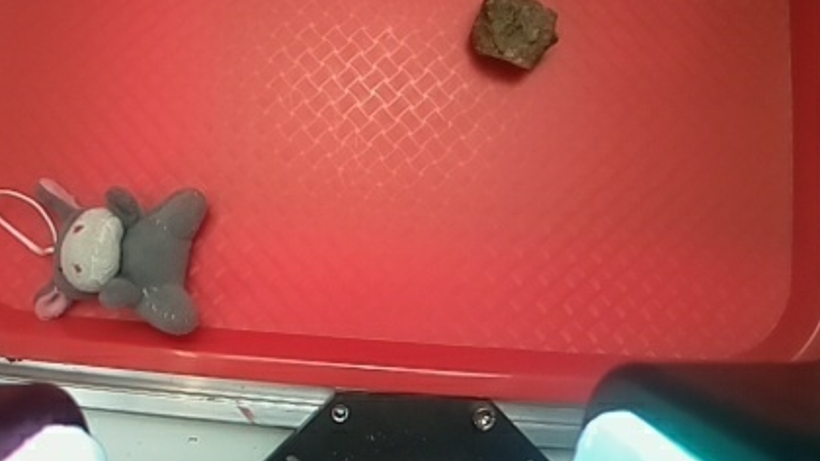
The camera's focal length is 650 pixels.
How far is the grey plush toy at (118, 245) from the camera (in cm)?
26.8
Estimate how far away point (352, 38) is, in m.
0.297
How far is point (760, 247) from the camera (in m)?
0.281
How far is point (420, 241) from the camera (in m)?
0.287
